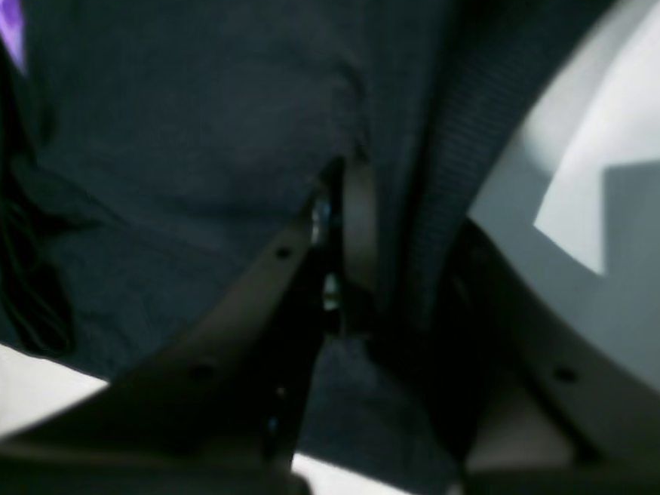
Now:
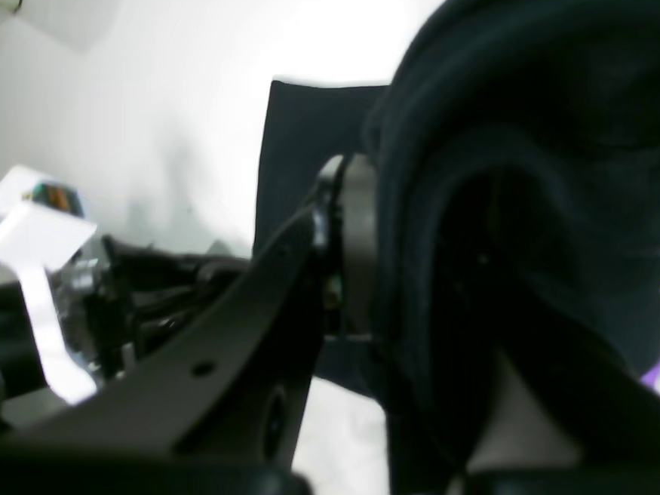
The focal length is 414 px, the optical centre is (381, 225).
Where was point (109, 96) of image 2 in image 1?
out of view
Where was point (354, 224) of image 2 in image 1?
moved
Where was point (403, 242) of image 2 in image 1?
moved
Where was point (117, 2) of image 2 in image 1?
out of view
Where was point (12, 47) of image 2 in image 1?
out of view
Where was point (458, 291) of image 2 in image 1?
on the gripper
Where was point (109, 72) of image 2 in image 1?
out of view
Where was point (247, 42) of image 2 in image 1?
out of view
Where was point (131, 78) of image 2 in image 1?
out of view
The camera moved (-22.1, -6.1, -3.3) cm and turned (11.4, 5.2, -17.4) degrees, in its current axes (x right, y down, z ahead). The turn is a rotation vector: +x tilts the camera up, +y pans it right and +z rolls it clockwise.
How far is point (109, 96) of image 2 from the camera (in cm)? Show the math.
Match in image 1: out of view, so can't triangulate
Depth by eye: about 37.9 cm
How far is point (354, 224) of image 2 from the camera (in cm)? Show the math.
Match in image 1: it moved, so can't triangulate
Depth by eye: about 9.3 cm
